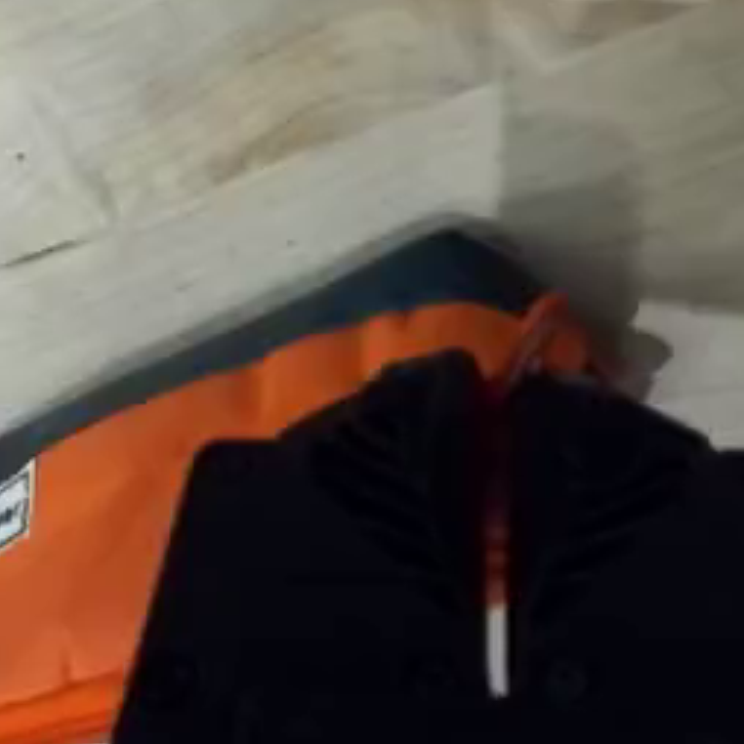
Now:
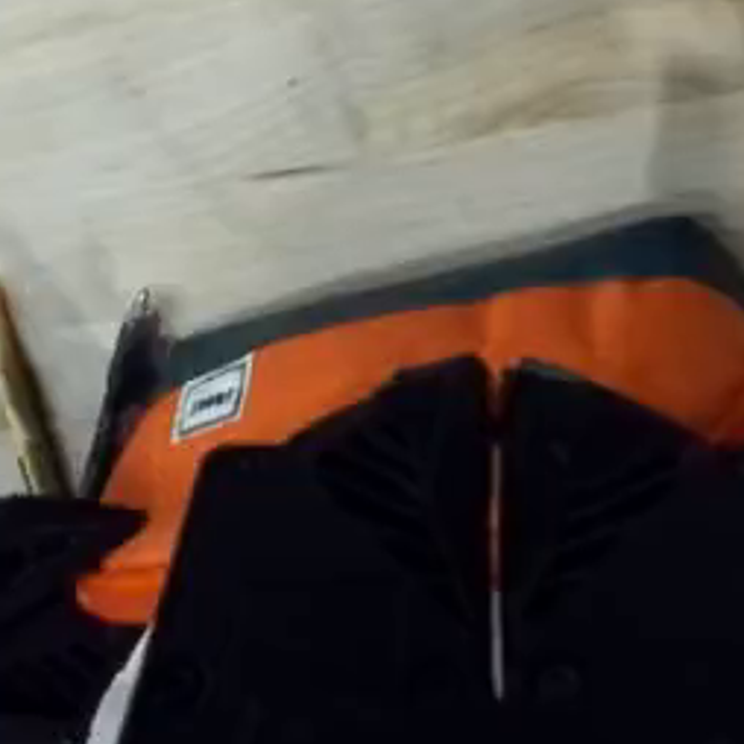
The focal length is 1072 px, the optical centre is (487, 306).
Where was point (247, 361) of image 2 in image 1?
[30, 469]
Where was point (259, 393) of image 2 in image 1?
[44, 503]
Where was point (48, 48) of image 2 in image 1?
out of view
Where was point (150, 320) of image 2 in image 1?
out of view
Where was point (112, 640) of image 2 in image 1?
out of view
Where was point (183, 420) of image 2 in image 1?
out of view
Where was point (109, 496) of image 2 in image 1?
out of view
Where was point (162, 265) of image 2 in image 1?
out of view
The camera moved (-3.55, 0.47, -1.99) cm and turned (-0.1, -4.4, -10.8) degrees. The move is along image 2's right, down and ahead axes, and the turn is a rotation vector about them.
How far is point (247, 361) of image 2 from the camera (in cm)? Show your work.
Match in image 1: (30, 469)
Lens distortion: small
Corrected for the turn = (30, 469) rotated by (0.1, 4.4, 10.8) degrees = (103, 384)
Parallax in x = 103 - 247 = -144 px
Pixels from centre = 103 - 487 = -384 px
Depth = (focal length * move right - pixels from centre * move ahead) / parallax = (1072 * (-3.55) - (-384) * (-1.99)) / (-144) = (-3805.6 - 764.16) / (-144) = -4569.76 / (-144) = 31.7 cm
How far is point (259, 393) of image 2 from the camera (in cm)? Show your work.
Match in image 1: (44, 503)
Lens distortion: small
Corrected for the turn = (44, 503) rotated by (0.1, 4.4, 10.8) degrees = (110, 419)
Parallax in x = 110 - 259 = -149 px
Pixels from centre = 110 - 487 = -377 px
Depth = (focal length * move right - pixels from centre * move ahead) / parallax = (1072 * (-3.55) - (-377) * (-1.99)) / (-149) = (-3805.6 - 750.23) / (-149) = -4555.83 / (-149) = 30.6 cm
